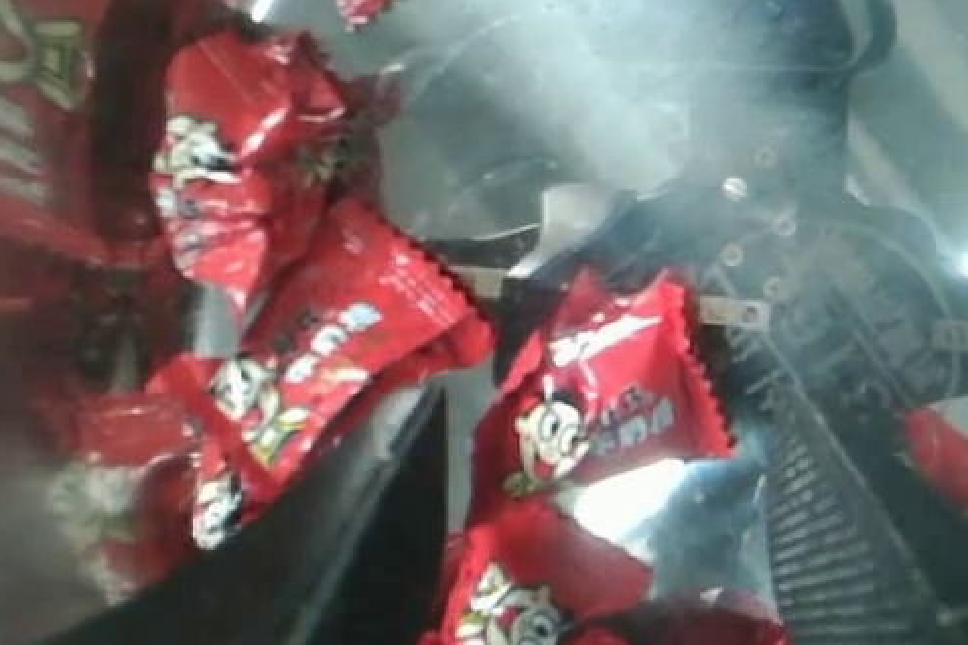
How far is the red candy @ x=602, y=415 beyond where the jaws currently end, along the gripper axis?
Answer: 0.9 cm
